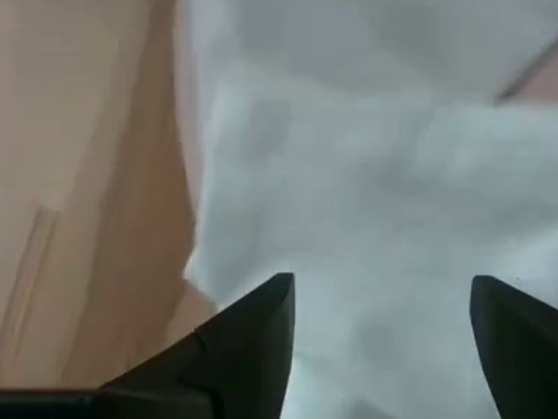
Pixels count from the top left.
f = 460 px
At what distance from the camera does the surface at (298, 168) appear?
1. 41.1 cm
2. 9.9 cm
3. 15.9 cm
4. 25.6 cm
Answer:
3
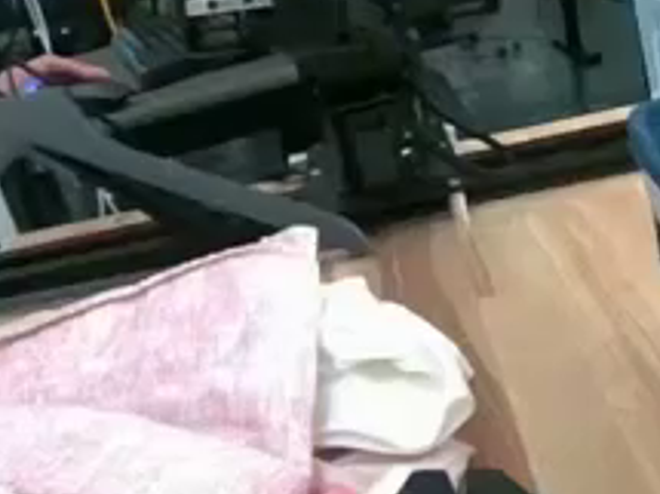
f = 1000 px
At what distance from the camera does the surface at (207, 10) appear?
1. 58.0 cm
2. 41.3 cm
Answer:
1
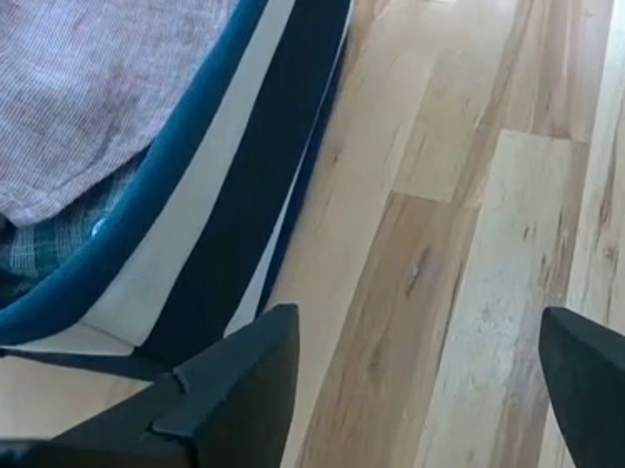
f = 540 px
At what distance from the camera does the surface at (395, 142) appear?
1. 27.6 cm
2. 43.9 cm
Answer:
1
